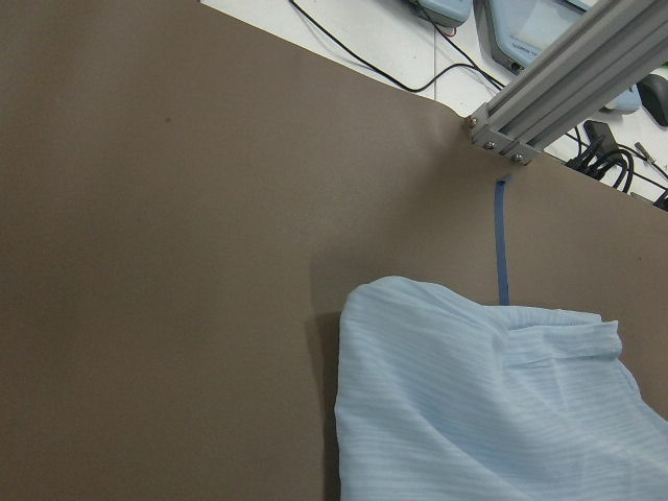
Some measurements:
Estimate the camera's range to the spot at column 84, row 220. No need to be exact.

Around 27 cm.

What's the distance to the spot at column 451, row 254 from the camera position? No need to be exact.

Around 38 cm.

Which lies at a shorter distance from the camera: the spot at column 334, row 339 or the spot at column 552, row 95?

The spot at column 334, row 339.

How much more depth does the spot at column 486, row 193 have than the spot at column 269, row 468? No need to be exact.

Around 16 cm.

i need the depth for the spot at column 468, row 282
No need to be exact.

Around 38 cm.

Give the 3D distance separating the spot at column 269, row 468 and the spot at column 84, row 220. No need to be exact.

Around 17 cm.

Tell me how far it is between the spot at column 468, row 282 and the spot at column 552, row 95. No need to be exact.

Around 16 cm.

